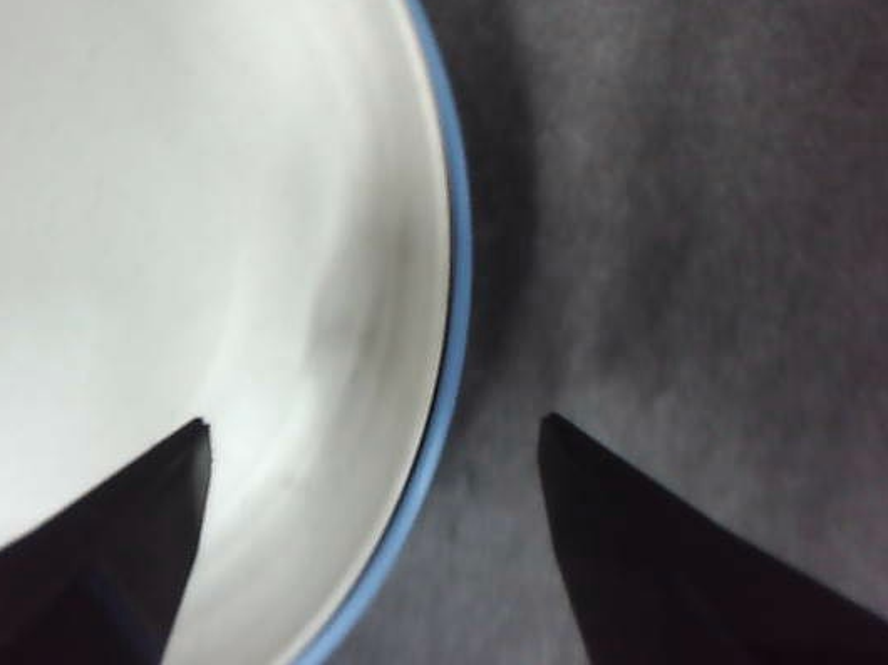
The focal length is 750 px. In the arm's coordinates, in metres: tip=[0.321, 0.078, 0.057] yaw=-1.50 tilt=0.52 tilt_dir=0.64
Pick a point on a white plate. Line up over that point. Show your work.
White plate: at (136, 175)
Going straight down, the gripper lands at: (393, 432)
Offset right in the image: about -0.063 m
Offset up in the image: about 0.050 m
Image right, in the arm's axes = (cos(yaw), sin(yaw)) = (cos(-1.50), sin(-1.50)) = (0.071, -0.997)
Image up, in the arm's axes = (-sin(yaw), cos(yaw)) = (0.997, 0.071)
Move = offset right * image right + offset up * image up = -0.063 * (0.071, -0.997) + 0.050 * (0.997, 0.071) = (0.045, 0.066) m
New position = tip + move = (0.321, 0.078) + (0.045, 0.066) = (0.366, 0.144) m
Distance to move = sqrt(0.045^2 + 0.066^2) = 0.080 m
Lined up to begin with (within 0.02 m)? 0.080 >= 0.02, so no
